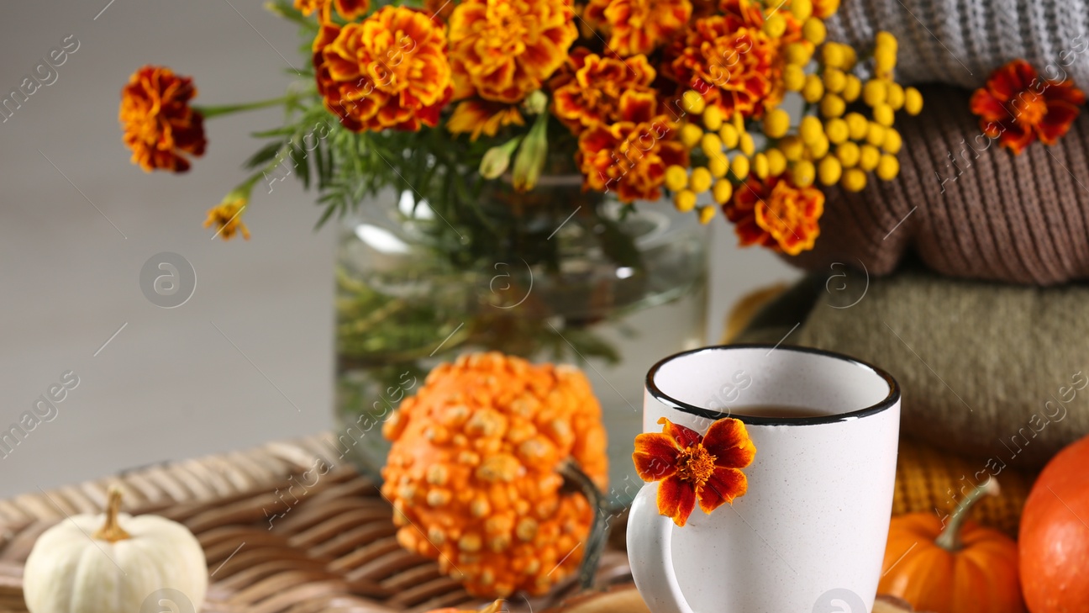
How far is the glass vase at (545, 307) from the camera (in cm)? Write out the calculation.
Endpoints: (335, 340), (704, 340)
Physical size ≈ 17.0 cm
Size in pixels = 704 - 335 = 369 px
Focal length ≈ 3470 px
Depth = focal length × physical size / size in pixels = 3470 × 17.0 / 369 = 159.9 cm
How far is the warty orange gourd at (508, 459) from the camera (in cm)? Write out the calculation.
Endpoints: (495, 351), (495, 596)
Physical size ≈ 10.7 cm
Size in pixels = 596 - 351 = 245 px
Depth = focal length × physical size / size in pixels = 3470 × 10.7 / 245 = 151.5 cm
